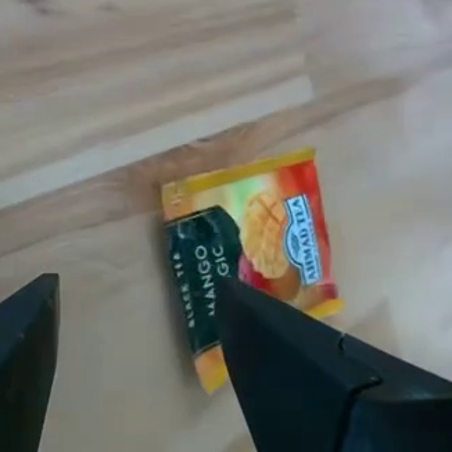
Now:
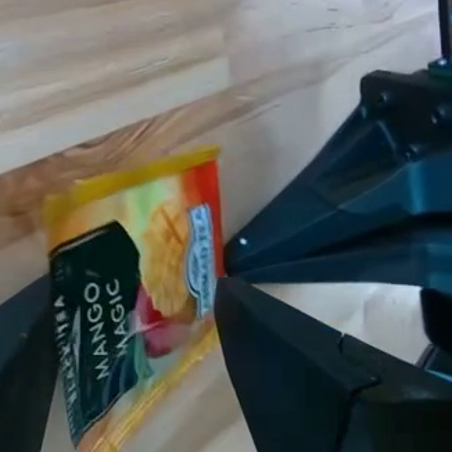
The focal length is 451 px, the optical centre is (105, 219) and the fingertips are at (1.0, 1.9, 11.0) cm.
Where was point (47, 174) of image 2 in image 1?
[179, 159]
